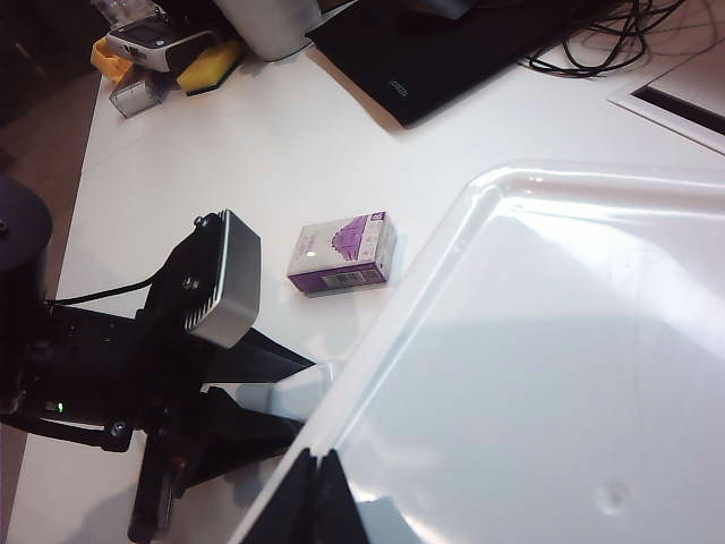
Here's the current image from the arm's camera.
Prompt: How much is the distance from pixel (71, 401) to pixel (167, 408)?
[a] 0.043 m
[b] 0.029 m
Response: a

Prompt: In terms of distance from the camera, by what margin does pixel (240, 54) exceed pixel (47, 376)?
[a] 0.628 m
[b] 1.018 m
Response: a

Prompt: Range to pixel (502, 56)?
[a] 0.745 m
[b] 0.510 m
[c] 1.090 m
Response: b

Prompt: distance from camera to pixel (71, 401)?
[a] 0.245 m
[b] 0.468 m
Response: a

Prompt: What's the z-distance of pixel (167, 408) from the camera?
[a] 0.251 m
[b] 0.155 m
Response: a

